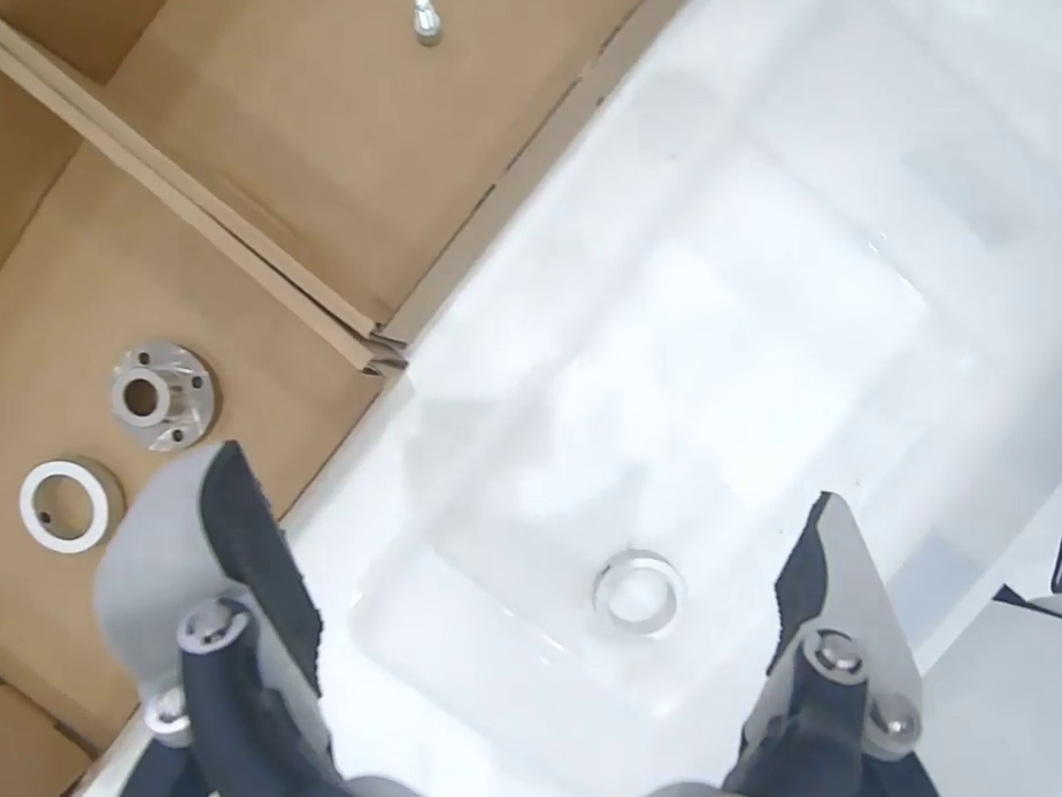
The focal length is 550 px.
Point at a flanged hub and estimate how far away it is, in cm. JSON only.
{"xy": [159, 396], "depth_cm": 26.1}
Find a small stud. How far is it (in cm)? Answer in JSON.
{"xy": [426, 22], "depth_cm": 24.9}
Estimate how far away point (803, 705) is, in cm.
7.7
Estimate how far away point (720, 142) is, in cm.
27.2
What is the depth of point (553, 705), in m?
0.311
